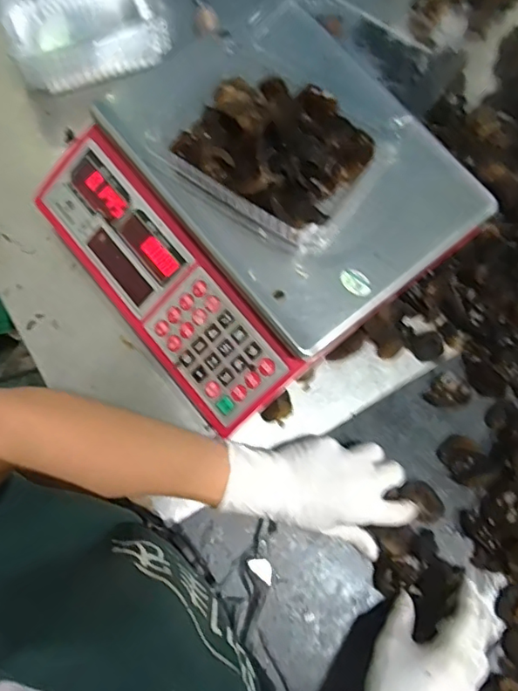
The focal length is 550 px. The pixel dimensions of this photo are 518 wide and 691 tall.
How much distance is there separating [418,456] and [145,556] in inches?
11.10

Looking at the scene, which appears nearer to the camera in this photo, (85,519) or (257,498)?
(85,519)

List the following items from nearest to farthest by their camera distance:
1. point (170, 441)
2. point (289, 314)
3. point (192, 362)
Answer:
1. point (170, 441)
2. point (289, 314)
3. point (192, 362)

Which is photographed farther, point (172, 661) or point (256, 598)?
point (256, 598)

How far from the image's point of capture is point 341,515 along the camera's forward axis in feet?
1.486

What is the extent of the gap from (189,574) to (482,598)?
0.253 metres

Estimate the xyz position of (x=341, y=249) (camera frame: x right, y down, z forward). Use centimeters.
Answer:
(6.8, -7.9, 45.3)

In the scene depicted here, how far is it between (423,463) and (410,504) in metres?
0.048

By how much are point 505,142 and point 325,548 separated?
17.87 inches

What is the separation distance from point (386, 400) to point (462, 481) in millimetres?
100

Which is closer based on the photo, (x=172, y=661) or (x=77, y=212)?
(x=172, y=661)

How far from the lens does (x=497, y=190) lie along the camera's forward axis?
55.0cm

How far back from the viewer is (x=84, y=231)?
1.683ft

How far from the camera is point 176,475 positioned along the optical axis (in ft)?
1.304

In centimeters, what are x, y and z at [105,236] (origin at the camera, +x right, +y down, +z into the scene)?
(-14.1, -10.1, 50.7)

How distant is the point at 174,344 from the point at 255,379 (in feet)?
0.263

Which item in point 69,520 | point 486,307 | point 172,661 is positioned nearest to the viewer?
point 172,661

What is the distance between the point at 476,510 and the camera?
1.639 feet

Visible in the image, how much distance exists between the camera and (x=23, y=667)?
19.6cm

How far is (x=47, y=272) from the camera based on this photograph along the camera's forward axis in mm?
544

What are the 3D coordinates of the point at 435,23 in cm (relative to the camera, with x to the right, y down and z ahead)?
(20.4, -37.3, 63.6)

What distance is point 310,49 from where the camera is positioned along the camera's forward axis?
495 millimetres

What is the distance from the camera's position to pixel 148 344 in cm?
49.9
